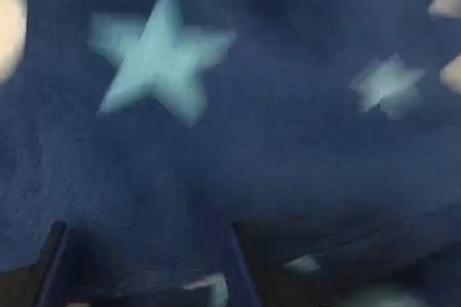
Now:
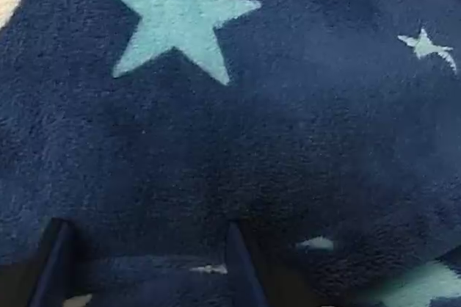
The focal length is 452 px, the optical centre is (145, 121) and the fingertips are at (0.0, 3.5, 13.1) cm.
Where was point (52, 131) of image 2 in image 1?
[51, 157]
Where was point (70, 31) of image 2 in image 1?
[65, 68]
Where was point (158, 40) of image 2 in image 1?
[143, 74]
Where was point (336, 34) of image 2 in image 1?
[305, 73]
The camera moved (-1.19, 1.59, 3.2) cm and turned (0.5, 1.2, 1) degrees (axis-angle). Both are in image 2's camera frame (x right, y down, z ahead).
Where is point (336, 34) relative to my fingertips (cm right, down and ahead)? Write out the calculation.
In image 1: (305, 73)
Lens distortion: too large to triangulate
Depth ≈ 14.6 cm
Right of the camera ≈ 6.7 cm
Down from the camera ≈ -3.0 cm
Offset = (right, down, depth) − fingertips = (6.7, -3.0, 14.6) − (0.0, 3.5, 13.1) = (6.7, -6.5, 1.5) cm
Would closing now pinch that exact spot? no
